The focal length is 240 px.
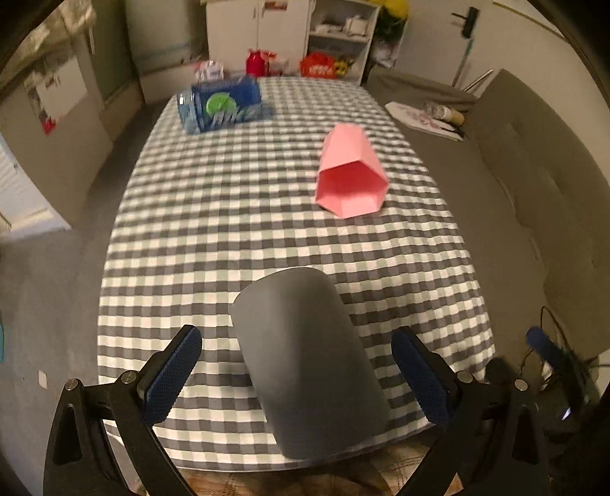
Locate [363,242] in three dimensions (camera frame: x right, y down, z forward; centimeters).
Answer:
(6.3, -1.8, 21.4)

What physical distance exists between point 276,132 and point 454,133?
935mm

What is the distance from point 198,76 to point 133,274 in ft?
5.711

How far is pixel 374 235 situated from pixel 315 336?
0.142 metres

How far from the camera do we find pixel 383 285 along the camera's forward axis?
196 millimetres

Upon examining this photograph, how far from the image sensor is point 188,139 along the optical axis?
0.266 m

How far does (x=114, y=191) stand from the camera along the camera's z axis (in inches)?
33.62

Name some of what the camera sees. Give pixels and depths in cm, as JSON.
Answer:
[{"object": "checked tablecloth", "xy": [267, 229], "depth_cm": 21.2}, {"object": "grey cup", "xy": [309, 366], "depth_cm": 10.2}, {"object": "pink cup", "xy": [351, 174], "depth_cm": 21.1}, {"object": "blue pack", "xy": [221, 103], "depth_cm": 24.0}]

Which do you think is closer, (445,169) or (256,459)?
(256,459)

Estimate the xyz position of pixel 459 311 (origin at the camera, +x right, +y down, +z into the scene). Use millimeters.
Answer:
(162, 50, 188)

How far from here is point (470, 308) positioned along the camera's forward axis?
18.7 centimetres

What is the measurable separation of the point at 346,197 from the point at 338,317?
14.5cm

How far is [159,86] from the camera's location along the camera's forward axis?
1.177 meters

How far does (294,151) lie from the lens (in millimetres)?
264

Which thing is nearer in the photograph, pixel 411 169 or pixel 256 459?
pixel 256 459

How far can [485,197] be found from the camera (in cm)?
58.7

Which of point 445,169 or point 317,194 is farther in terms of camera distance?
point 445,169

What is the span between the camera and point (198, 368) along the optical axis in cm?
15.4
